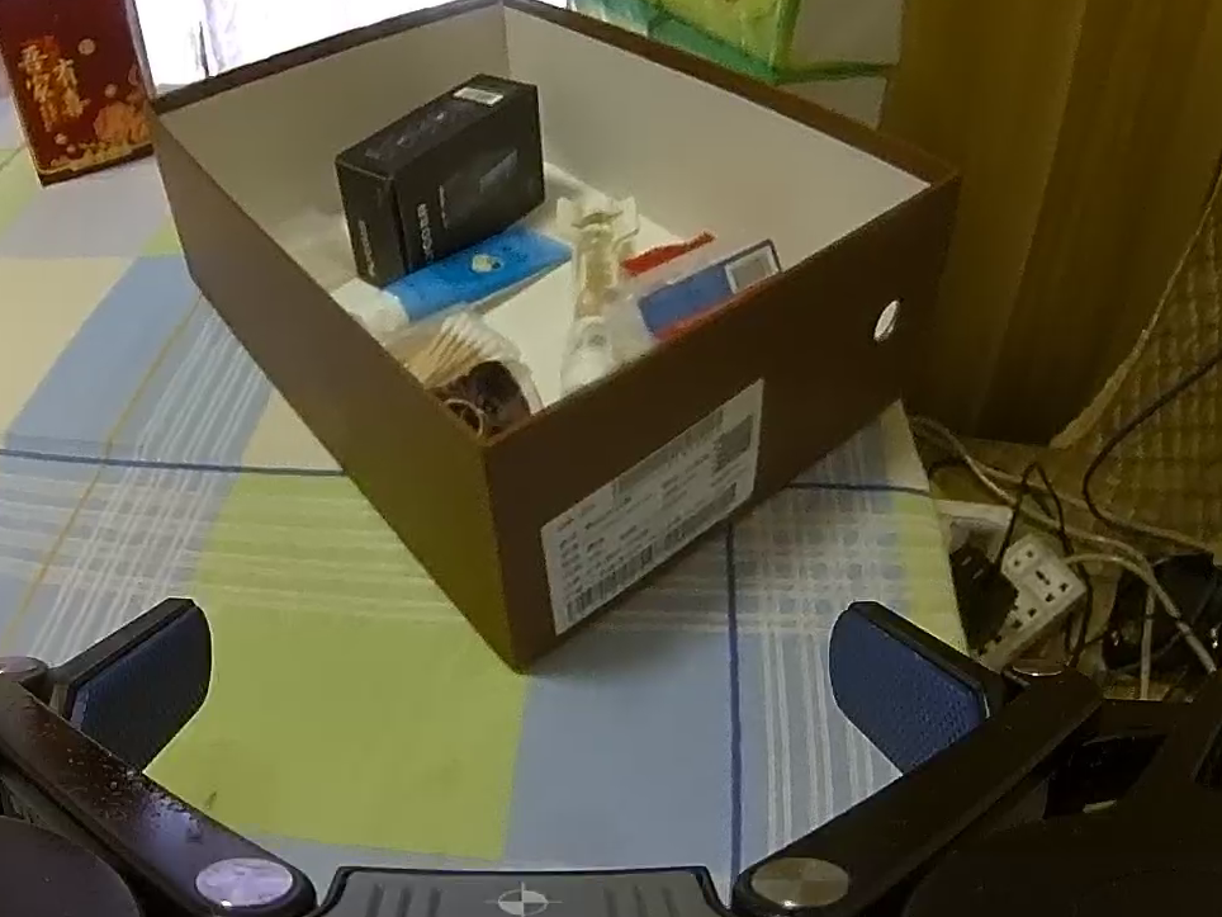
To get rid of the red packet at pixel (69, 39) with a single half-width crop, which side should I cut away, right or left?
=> left
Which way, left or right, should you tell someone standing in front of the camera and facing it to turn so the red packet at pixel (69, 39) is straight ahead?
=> right
